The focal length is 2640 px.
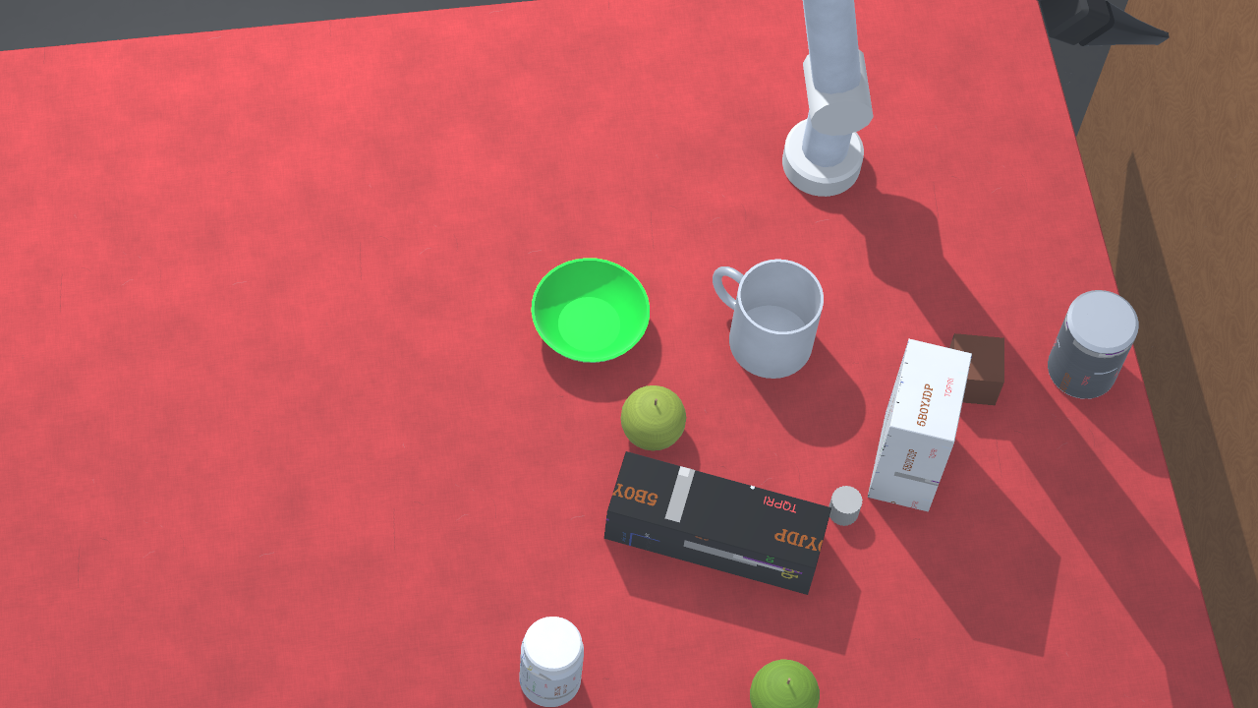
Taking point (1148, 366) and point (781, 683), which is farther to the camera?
point (1148, 366)

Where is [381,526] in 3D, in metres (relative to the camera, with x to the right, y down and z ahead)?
(-0.250, 0.174, 2.665)

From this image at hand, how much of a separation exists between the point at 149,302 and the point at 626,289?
0.502 meters

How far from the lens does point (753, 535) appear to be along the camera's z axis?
2.610 m

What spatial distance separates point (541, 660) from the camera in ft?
8.209

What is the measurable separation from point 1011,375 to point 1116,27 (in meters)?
0.411

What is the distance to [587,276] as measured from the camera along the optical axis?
2.795m

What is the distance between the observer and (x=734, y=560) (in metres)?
2.633

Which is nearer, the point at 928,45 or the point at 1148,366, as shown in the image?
the point at 928,45

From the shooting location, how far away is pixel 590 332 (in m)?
2.779

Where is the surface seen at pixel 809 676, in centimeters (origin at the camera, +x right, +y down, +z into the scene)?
(17.5, 31.2, 255.7)

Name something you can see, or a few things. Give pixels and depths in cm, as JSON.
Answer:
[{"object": "box", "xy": [716, 522], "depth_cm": 261.5}, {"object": "mug", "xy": [772, 316], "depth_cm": 280.1}]

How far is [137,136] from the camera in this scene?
2867 millimetres

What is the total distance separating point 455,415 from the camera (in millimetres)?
2729

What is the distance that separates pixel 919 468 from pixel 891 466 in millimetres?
28

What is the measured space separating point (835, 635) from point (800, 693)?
0.114 m

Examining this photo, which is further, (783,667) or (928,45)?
(928,45)

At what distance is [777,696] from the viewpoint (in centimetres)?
254.0
